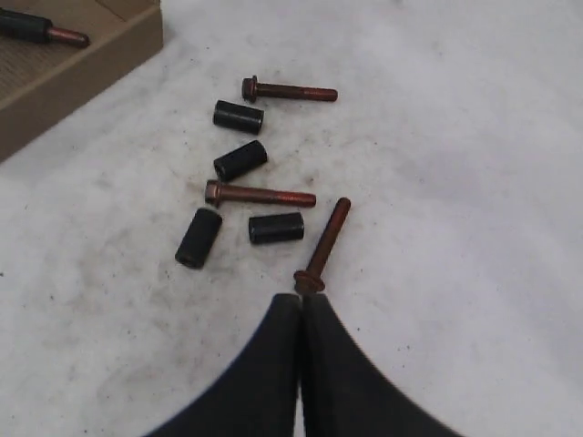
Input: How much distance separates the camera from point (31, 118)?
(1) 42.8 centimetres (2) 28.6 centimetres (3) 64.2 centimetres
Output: 2
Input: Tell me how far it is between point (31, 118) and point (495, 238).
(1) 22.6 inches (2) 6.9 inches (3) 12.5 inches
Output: 3
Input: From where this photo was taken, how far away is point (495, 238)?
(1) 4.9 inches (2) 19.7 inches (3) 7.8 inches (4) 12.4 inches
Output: 4
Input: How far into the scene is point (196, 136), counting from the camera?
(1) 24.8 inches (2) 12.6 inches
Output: 2
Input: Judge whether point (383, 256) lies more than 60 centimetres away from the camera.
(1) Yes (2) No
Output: 2
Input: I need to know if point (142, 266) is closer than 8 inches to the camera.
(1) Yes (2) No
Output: 2
